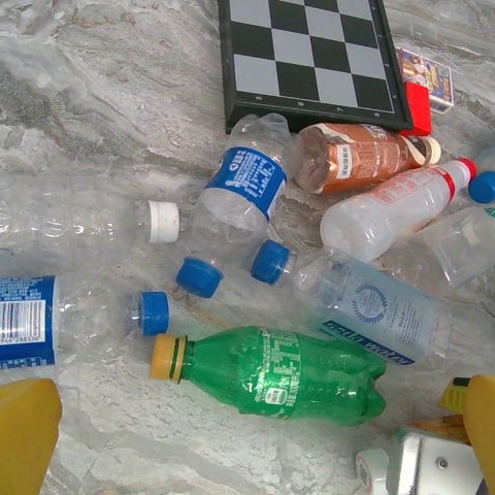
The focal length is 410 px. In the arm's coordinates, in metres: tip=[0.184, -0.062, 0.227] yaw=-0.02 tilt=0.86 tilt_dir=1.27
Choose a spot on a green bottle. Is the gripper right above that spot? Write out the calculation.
Green bottle: at (285, 372)
Where the gripper would land: (167, 404)
Offset right in the picture: about 0.067 m
Offset up in the picture: about 0.018 m
Picture right, in the arm's axes = (cos(yaw), sin(yaw)) = (cos(-0.02), sin(-0.02)) = (1.000, -0.020)
Picture up, in the arm's axes = (-sin(yaw), cos(yaw)) = (0.020, 1.000)
Move = offset right * picture right + offset up * picture up = 0.067 * (1.000, -0.020) + 0.018 * (0.020, 1.000) = (0.067, 0.017) m
Target = tip + move = (0.184, -0.062) + (0.067, 0.017) = (0.251, -0.045) m
Distance to move = sqrt(0.067^2 + 0.017^2) = 0.069 m
Lined up (within 0.02 m)? 0.069 >= 0.02, so no
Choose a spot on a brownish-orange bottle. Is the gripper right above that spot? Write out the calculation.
Brownish-orange bottle: at (357, 156)
Where the gripper would land: (167, 404)
Offset right in the picture: about 0.135 m
Offset up in the picture: about 0.193 m
Picture right, in the arm's axes = (cos(yaw), sin(yaw)) = (cos(-0.02), sin(-0.02)) = (1.000, -0.020)
Picture up, in the arm's axes = (-sin(yaw), cos(yaw)) = (0.020, 1.000)
Move = offset right * picture right + offset up * picture up = 0.135 * (1.000, -0.020) + 0.193 * (0.020, 1.000) = (0.139, 0.190) m
Target = tip + move = (0.184, -0.062) + (0.139, 0.190) = (0.323, 0.128) m
Distance to move = sqrt(0.139^2 + 0.190^2) = 0.235 m
Lined up (within 0.02 m)? 0.235 >= 0.02, so no
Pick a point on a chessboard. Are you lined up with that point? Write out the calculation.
Chessboard: at (306, 47)
Where the gripper would land: (167, 404)
Offset right in the picture: about 0.104 m
Offset up in the picture: about 0.321 m
Picture right, in the arm's axes = (cos(yaw), sin(yaw)) = (cos(-0.02), sin(-0.02)) = (1.000, -0.020)
Picture up, in the arm's axes = (-sin(yaw), cos(yaw)) = (0.020, 1.000)
Move = offset right * picture right + offset up * picture up = 0.104 * (1.000, -0.020) + 0.321 * (0.020, 1.000) = (0.110, 0.319) m
Target = tip + move = (0.184, -0.062) + (0.110, 0.319) = (0.294, 0.257) m
Distance to move = sqrt(0.110^2 + 0.319^2) = 0.337 m
Lined up (within 0.02 m)? 0.337 >= 0.02, so no
